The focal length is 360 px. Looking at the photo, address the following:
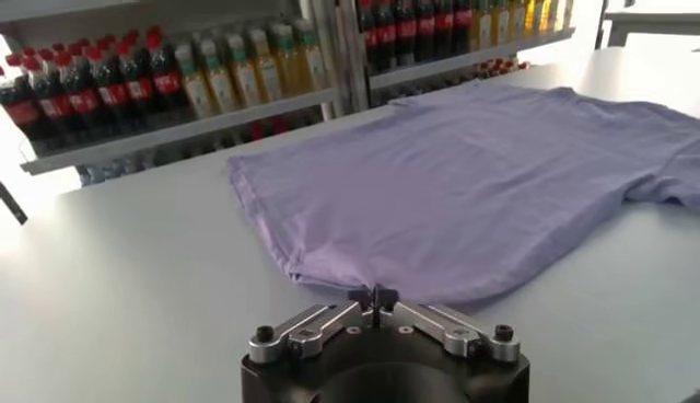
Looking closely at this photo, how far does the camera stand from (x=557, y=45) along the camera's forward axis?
1.518 m

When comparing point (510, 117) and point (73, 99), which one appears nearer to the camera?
point (510, 117)

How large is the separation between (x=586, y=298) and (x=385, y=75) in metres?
1.041

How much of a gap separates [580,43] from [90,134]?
1739mm

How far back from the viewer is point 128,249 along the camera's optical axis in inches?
15.83

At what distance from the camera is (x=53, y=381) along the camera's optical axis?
0.268m

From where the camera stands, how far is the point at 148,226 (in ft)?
1.442

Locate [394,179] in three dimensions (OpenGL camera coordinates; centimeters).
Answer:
(5.5, 3.5, -44.6)

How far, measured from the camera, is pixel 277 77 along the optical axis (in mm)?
1084

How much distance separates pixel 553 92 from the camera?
1.980ft

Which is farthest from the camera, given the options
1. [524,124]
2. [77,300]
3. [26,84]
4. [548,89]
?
[26,84]

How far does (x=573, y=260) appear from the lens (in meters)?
0.298

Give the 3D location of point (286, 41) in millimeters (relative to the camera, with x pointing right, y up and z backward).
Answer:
(-189, 489, -1060)

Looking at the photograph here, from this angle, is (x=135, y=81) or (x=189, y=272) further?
(x=135, y=81)

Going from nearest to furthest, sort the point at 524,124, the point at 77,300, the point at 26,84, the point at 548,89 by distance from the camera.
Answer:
the point at 77,300
the point at 524,124
the point at 548,89
the point at 26,84

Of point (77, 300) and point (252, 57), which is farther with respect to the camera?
point (252, 57)

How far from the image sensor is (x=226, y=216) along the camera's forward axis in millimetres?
433

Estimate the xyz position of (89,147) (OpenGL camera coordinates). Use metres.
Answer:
(-0.714, 0.164, -0.979)

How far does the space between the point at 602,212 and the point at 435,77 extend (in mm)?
1261

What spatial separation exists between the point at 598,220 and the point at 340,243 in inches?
9.51

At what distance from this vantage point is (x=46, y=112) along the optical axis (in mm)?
931

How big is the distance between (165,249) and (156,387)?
17.4cm

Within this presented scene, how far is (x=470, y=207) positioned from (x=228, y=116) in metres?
0.885
